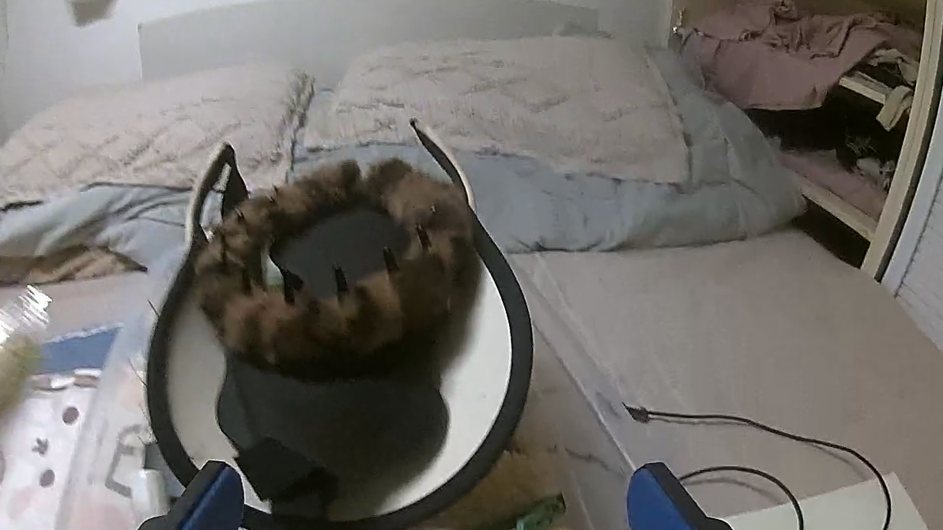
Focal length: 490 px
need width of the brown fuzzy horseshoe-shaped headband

about 12.3 centimeters

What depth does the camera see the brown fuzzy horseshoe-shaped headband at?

about 17.7 centimeters

